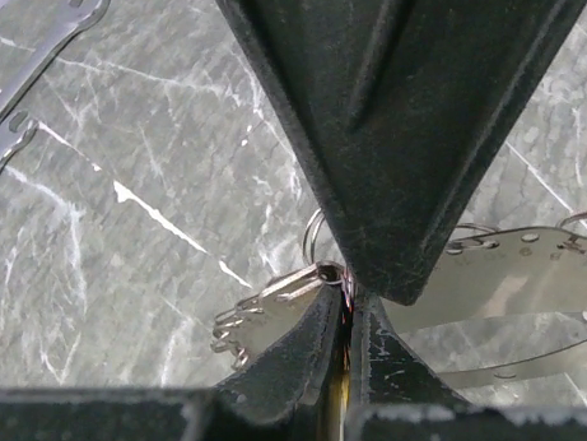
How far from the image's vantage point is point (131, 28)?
46.1cm

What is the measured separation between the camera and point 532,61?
77 mm

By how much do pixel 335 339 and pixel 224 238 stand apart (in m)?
0.237

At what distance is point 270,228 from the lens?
0.323 meters

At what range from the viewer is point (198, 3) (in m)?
0.440

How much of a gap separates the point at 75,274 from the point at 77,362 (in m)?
0.059

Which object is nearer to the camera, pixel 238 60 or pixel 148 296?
pixel 148 296

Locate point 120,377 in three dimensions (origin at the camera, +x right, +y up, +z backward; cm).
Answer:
(-9.6, -8.9, -32.5)

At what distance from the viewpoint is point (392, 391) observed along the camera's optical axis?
0.254 feet

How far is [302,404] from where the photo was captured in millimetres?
71

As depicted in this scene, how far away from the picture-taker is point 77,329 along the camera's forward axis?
353 millimetres

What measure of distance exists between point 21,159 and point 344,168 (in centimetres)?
41.2

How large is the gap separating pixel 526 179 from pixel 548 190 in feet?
0.041

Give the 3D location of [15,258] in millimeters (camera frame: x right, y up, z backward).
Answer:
(-186, -26, -403)

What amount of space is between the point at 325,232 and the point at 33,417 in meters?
0.275

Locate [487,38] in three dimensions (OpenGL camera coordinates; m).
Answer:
(0.029, 0.027, -0.079)

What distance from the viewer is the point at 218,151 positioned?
1.202 ft

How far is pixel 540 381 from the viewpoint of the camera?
22.8 centimetres

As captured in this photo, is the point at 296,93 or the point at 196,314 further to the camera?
the point at 196,314

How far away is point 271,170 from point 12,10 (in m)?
0.357

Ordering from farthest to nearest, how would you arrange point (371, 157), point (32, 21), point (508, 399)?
point (32, 21)
point (508, 399)
point (371, 157)

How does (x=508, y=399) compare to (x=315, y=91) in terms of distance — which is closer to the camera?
(x=315, y=91)

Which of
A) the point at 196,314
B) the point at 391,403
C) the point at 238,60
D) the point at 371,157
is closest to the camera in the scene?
the point at 391,403
